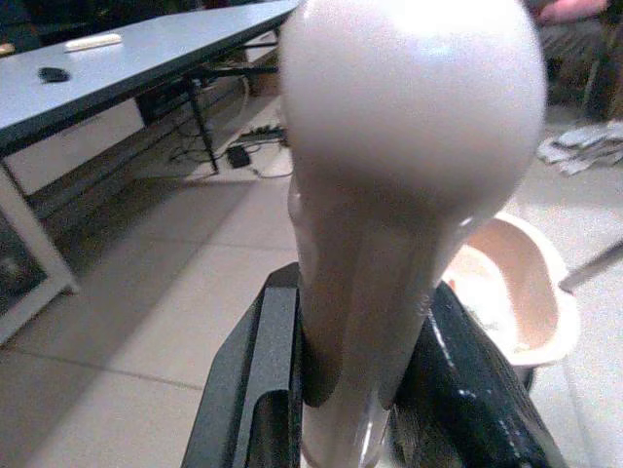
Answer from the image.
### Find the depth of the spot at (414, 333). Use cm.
about 6.1 cm

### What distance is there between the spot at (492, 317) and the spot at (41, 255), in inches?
about 46.5 in

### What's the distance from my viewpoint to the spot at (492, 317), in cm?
about 56.1 cm

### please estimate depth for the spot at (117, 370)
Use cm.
about 96.1 cm

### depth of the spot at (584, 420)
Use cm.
about 74.5 cm

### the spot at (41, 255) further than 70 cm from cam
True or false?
true

